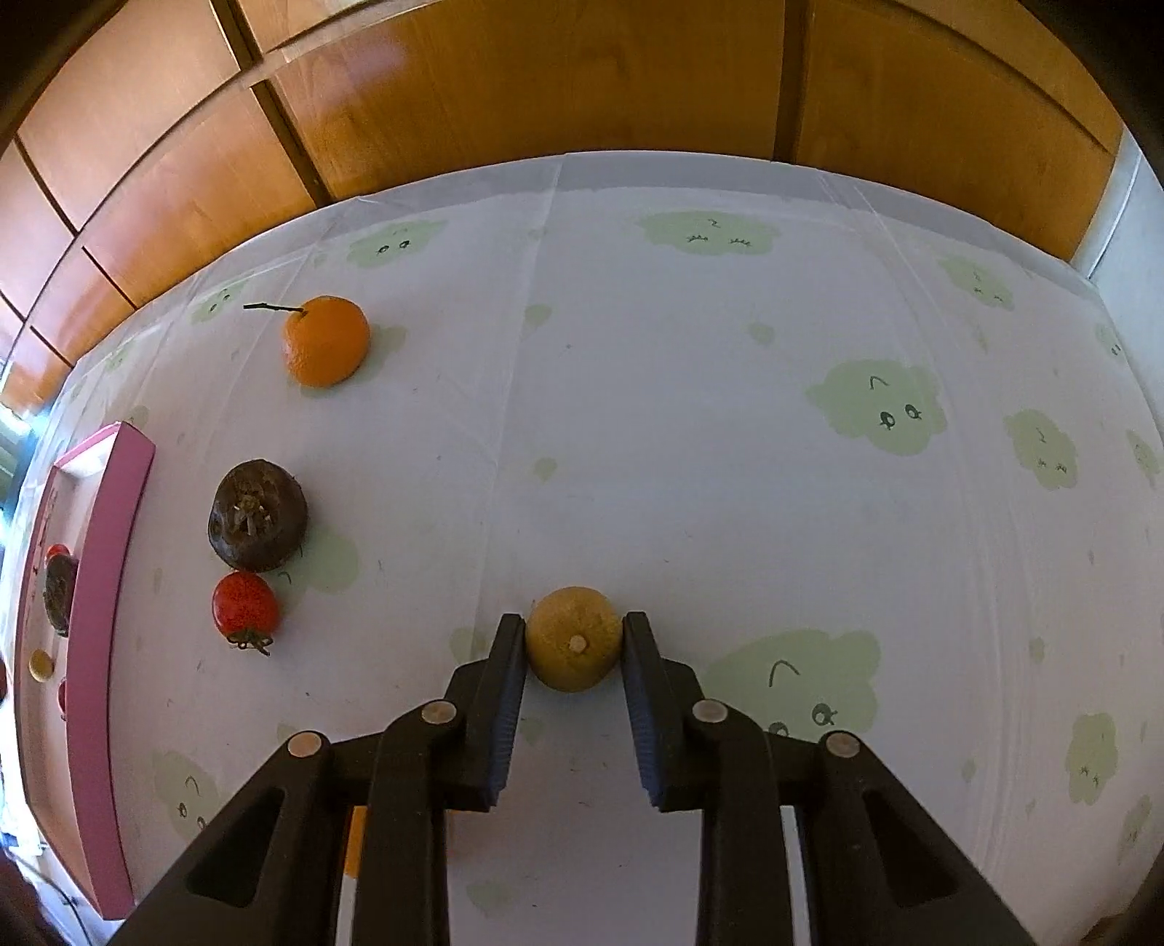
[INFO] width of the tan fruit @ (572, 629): 2.4 cm
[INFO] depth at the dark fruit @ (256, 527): 12.8 cm
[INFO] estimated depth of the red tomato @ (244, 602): 11.9 cm
